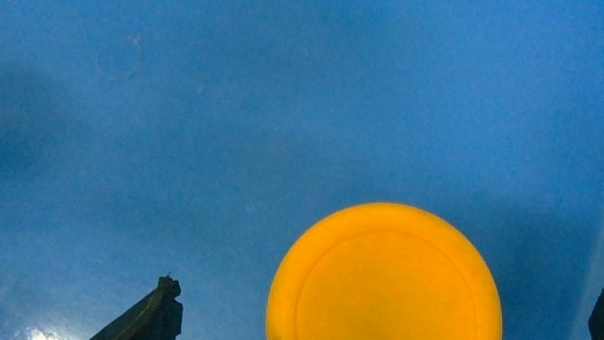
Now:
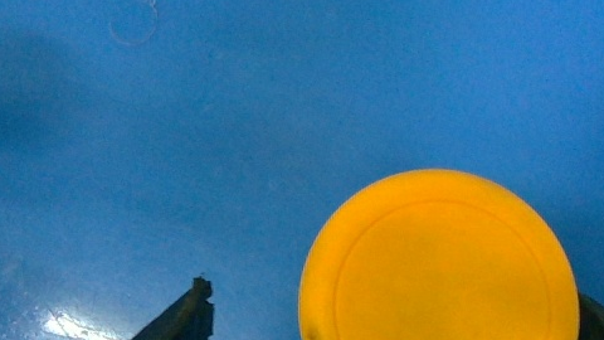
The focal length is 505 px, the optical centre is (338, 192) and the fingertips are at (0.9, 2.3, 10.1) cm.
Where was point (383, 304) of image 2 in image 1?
[336, 319]
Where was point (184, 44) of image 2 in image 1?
[167, 78]
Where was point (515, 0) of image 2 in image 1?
[475, 29]
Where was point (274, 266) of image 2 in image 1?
[252, 285]
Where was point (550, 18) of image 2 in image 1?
[506, 43]
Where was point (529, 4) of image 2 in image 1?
[486, 33]
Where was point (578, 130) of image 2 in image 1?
[533, 144]
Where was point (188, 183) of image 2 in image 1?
[171, 208]
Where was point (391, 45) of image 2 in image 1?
[363, 74]
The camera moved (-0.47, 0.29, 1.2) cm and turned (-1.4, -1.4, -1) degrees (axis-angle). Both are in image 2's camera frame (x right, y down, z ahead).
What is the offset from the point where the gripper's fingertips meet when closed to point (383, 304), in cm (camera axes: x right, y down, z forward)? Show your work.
In image 1: (336, 319)
Lens distortion: small
Without the rotation = (336, 319) rotated by (1.4, 1.4, 1) degrees = (346, 306)
Disparity in x = 346 - 383 = -37 px
Pixels from centre = 346 - 338 = 8 px
Depth = (focal length * move right - pixels from centre * move ahead) / disparity = (505 * (-0.47) - 8 * 1.2) / (-37) = (-237.35 - 9.6) / (-37) = -246.95 / (-37) = 6.7 cm
Right of the camera = (x - centre x) * depth / focal length = (383 - 338) * 6.7 / 505 = 0.6 cm
Down from the camera = (y - centre y) * depth / focal length = (304 - 192) * 6.7 / 505 = 1.5 cm
From the fingertips = (right, down, depth) - fingertips = (0.6, 1.5, 6.7) - (0.9, 2.3, 10.1) = (-0.3, -0.8, -3.4) cm
Between the fingers? no
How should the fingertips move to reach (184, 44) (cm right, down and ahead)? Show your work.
In image 1: (167, 78)
Lens distortion: small
Without the rotation = (167, 78) rotated by (1.4, 1.4, 1) degrees = (182, 63)
Disparity in y = 63 - 44 = 19 px
Pixels from centre = 63 - 192 = -129 px
Depth = (focal length * move down - pixels from centre * move ahead) / disparity = (505 * 0.29 - (-129) * 1.2) / 19 = (146.45 - (-154.8)) / 19 = 301.25 / 19 = 15.9 cm
Right of the camera = (x - centre x) * depth / focal length = (184 - 338) * 15.9 / 505 = -4.8 cm
Down from the camera = (y - centre y) * depth / focal length = (44 - 192) * 15.9 / 505 = -4.7 cm
From the fingertips = (right, down, depth) - fingertips = (-4.8, -4.7, 15.9) - (0.9, 2.3, 10.1) = (-5.7, -7.0, 5.8) cm
Between the fingers? no
